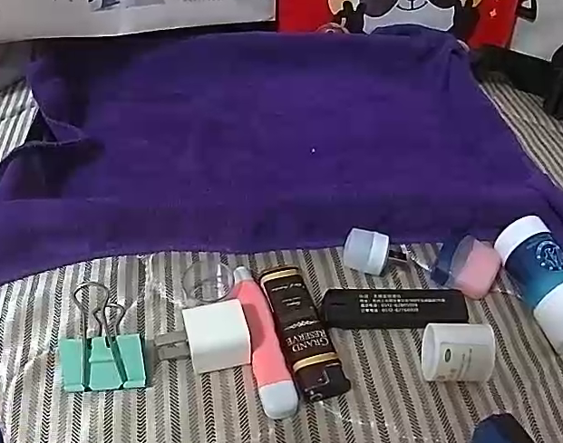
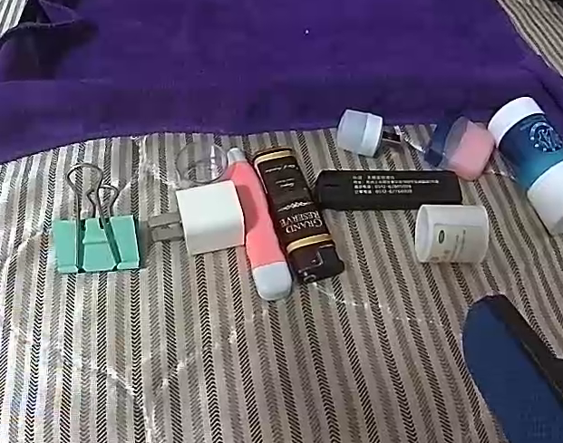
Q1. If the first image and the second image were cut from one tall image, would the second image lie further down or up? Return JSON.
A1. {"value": "down"}

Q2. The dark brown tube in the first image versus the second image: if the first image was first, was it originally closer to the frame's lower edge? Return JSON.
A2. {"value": "yes"}

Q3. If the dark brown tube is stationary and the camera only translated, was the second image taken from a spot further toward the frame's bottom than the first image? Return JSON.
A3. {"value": "yes"}

